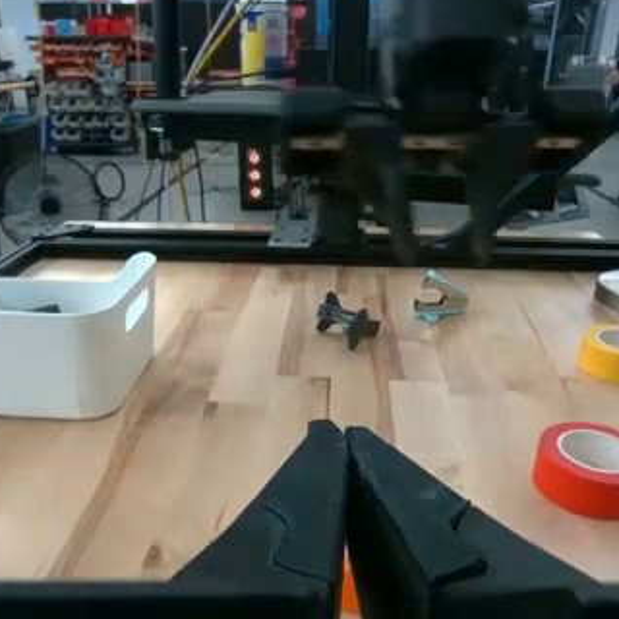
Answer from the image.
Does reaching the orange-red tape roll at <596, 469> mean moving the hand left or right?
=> right
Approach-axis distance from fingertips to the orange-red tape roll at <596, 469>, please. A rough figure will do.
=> 24cm
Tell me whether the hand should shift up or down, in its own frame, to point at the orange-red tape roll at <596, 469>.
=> down
